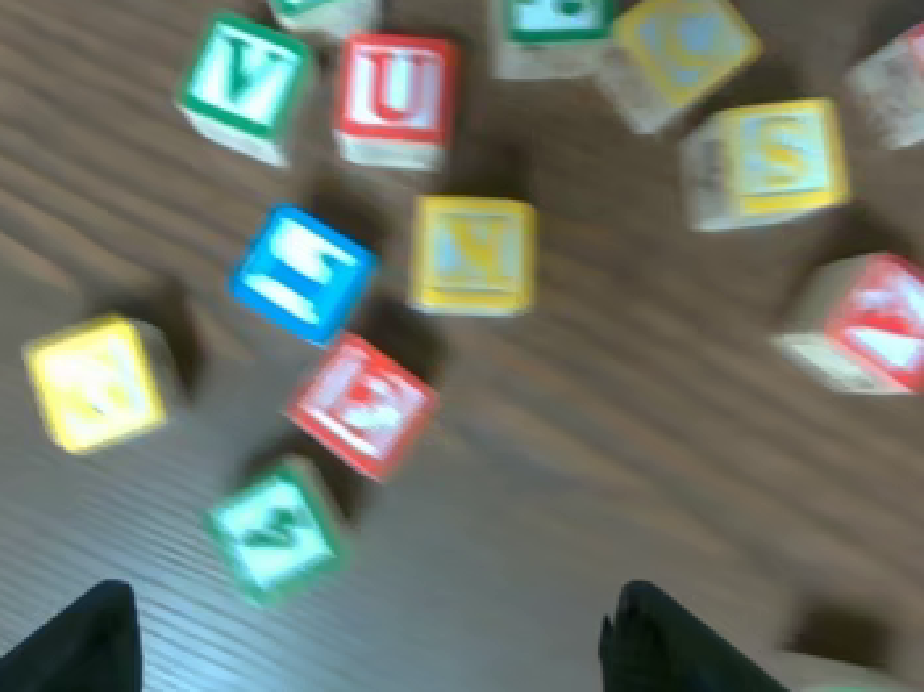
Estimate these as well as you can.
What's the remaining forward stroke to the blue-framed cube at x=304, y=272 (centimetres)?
Roughly 14.9 centimetres.
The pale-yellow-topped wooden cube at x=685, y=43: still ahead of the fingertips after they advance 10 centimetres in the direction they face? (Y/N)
Y
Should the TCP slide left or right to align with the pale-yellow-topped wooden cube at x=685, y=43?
Right, as far as I can tell.
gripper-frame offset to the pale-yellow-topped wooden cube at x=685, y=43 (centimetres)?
It's 8.9 centimetres right, 3.9 centimetres up and 17.7 centimetres forward in the gripper's frame.
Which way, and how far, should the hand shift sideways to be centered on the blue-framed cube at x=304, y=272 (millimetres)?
About 17 millimetres left.
